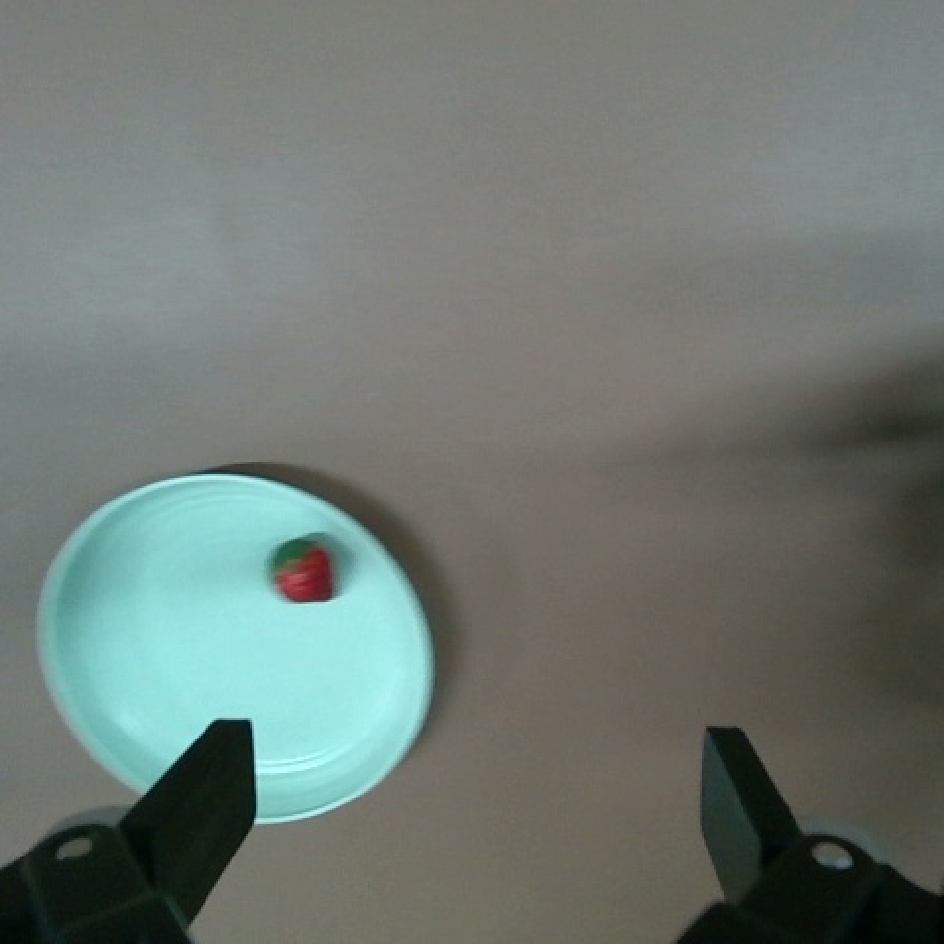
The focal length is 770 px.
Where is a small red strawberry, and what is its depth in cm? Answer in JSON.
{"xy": [299, 561], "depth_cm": 37.2}
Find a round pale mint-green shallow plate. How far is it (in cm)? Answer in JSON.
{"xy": [170, 630], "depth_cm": 40.9}
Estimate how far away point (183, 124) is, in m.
0.344
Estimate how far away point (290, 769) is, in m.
0.423
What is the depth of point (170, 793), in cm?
11.9
